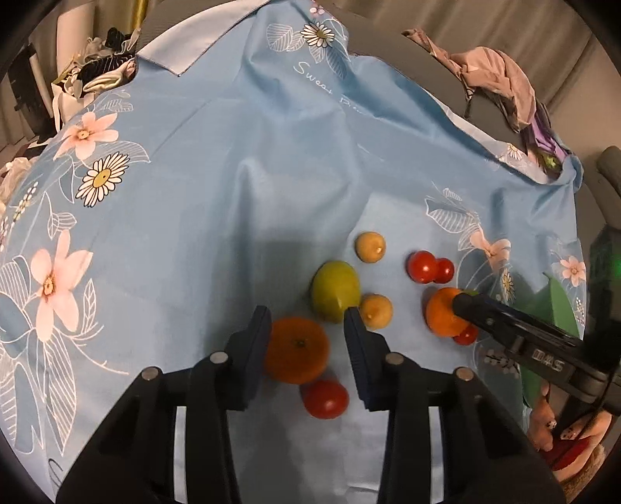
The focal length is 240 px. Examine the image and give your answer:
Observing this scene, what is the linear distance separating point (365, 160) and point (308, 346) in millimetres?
242

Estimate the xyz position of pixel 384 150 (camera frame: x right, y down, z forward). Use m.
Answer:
(0.112, -0.157, 0.326)

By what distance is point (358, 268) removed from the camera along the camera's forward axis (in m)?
0.20

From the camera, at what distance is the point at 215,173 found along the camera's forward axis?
20.3 cm

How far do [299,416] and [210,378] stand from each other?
95 millimetres

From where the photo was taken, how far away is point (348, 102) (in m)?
0.39

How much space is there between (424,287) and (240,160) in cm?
20.7

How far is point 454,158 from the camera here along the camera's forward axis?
1.405ft

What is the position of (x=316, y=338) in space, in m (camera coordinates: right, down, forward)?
(0.003, 0.049, 0.131)

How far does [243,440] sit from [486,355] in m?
0.24

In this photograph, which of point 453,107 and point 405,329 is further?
point 453,107

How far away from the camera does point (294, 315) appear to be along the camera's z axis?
0.16 metres

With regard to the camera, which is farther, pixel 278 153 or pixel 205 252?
pixel 278 153

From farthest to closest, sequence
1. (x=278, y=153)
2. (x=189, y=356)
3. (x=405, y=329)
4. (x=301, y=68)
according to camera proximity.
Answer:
1. (x=301, y=68)
2. (x=278, y=153)
3. (x=405, y=329)
4. (x=189, y=356)

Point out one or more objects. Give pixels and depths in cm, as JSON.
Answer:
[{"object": "orange", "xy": [297, 350], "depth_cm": 12.3}]

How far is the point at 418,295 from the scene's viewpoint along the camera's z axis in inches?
8.29

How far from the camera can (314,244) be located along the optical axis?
0.18m

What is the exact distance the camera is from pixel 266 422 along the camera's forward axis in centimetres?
12.0
